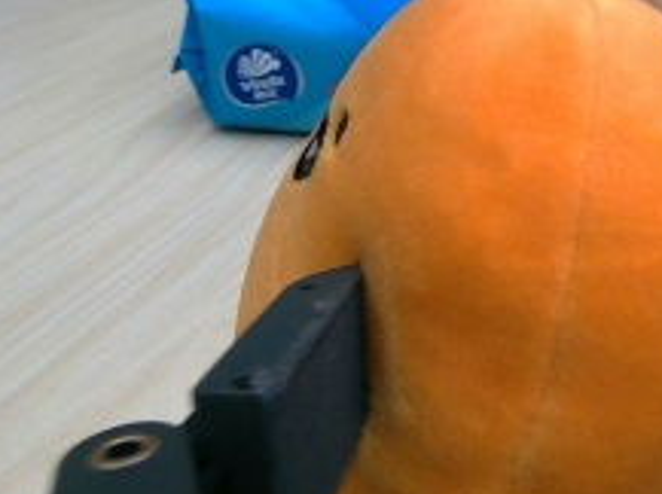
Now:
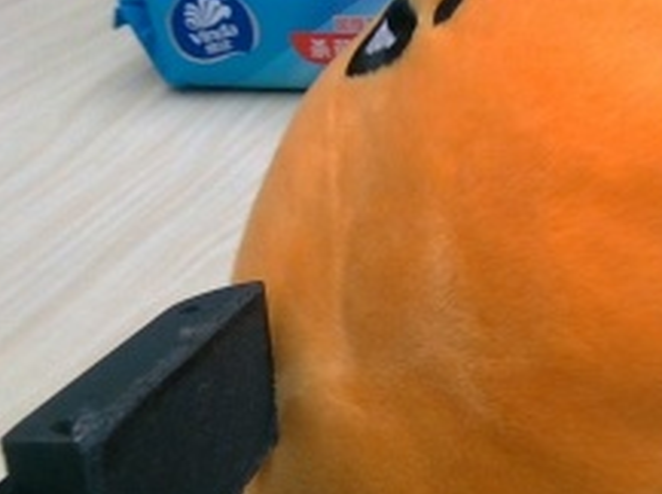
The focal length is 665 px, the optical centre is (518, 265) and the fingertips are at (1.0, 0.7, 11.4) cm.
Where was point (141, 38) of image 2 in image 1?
[195, 82]
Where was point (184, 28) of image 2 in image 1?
[236, 77]
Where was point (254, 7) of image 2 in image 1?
[301, 62]
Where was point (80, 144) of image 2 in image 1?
[135, 174]
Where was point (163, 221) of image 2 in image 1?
[210, 249]
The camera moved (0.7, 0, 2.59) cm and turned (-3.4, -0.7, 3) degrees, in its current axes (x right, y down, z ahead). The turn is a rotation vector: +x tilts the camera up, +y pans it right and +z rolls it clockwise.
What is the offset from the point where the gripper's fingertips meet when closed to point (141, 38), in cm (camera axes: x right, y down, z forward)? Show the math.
Match in image 1: (195, 82)
Lens distortion: small
Corrected for the turn = (195, 82) rotated by (3.4, 0.7, -3) degrees = (189, 57)
Parallax in x = 189 - 141 = 48 px
Pixels from centre = 189 - 518 = -329 px
Depth = (focal length · move right - pixels from centre · move ahead) / parallax = (665 · 0.7 - (-329) · 2.59) / 48 = (465.5 - (-852.11)) / 48 = 1317.61 / 48 = 27.5 cm
Right of the camera ≈ -15.8 cm
Down from the camera ≈ -9.5 cm
Offset = (right, down, depth) - fingertips = (-15.8, -9.5, 27.5) - (1.0, 0.7, 11.4) = (-16.8, -10.2, 16.1) cm
Between the fingers? no
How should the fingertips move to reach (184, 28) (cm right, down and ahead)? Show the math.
Match in image 1: (236, 77)
Lens distortion: small
Corrected for the turn = (236, 77) rotated by (3.4, 0.7, -3) degrees = (230, 50)
Parallax in x = 230 - 184 = 46 px
Pixels from centre = 230 - 518 = -288 px
Depth = (focal length · move right - pixels from centre · move ahead) / parallax = (665 · 0.7 - (-288) · 2.59) / 46 = (465.5 - (-745.92)) / 46 = 1211.42 / 46 = 26.3 cm
Right of the camera ≈ -13.4 cm
Down from the camera ≈ -9.5 cm
Offset = (right, down, depth) - fingertips = (-13.4, -9.5, 26.3) - (1.0, 0.7, 11.4) = (-14.4, -10.2, 14.9) cm
Between the fingers? no
